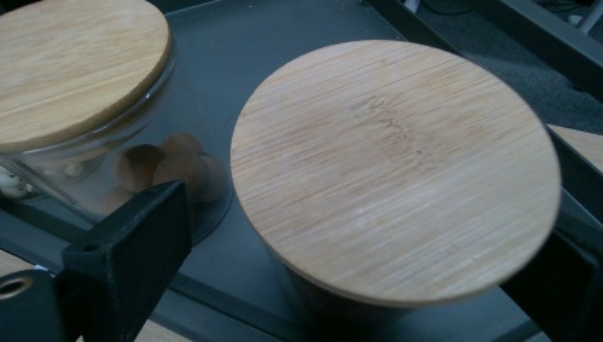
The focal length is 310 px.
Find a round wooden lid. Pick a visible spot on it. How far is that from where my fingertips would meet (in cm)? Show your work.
Where the fingertips would meet: at (325, 188), depth: about 11.2 cm
Round wooden lid: at (394, 167), depth: about 6.3 cm
Ahead = object depth - fingertip depth = 6.3 - 11.2 = -4.9 cm
Right of the fingertips: about 1.0 cm
Down from the fingertips: about -0.7 cm
Straight-line distance = sqrt(ahead^2 + right^2 + down^2) = sqrt((-4.9)^2 + 1.0^2 + (-0.7)^2) = 5.0 cm
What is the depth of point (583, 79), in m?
0.13
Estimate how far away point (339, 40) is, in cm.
22.4
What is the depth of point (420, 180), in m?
0.06
